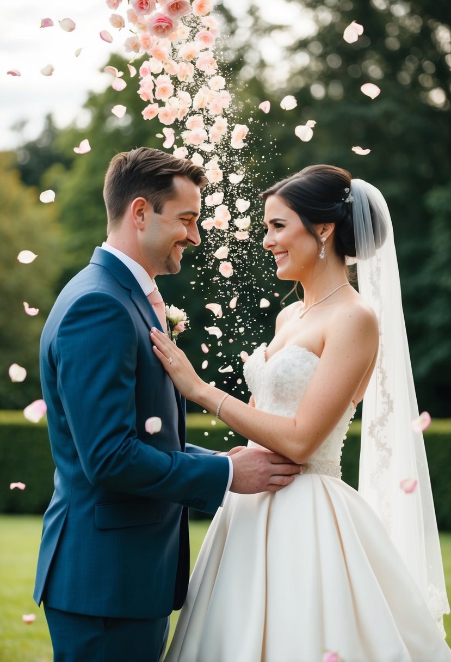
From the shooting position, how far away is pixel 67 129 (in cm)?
2495

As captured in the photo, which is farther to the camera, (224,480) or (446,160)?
(446,160)

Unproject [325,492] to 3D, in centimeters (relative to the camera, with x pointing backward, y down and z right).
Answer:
(-338, 75, 46)

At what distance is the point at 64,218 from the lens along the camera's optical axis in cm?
2392

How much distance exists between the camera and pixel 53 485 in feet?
44.9

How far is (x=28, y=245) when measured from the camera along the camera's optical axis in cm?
2734

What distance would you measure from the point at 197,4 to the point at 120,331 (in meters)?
2.11

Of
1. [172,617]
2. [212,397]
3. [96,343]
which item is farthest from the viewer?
[172,617]

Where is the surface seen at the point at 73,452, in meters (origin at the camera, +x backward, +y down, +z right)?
(-2.97, 0.49, -0.62)

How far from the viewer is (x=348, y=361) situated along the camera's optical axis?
3289 millimetres

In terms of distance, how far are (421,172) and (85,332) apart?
18.8 meters

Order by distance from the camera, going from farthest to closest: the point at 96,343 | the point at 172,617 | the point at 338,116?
the point at 338,116 → the point at 172,617 → the point at 96,343

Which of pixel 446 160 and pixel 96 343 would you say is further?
pixel 446 160

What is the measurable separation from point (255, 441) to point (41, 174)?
1597 inches

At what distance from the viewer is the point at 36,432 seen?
44.0 ft

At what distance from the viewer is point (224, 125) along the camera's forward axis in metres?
4.05

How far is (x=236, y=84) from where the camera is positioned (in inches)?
735

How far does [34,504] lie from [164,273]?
11.2 meters

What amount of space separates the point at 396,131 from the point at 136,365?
18257 mm

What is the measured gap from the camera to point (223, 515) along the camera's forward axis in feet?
11.8

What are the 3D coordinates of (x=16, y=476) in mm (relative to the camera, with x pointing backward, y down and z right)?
(-13406, 2670, -3857)

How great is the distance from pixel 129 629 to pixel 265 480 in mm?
838

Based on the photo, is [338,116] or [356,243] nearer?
[356,243]
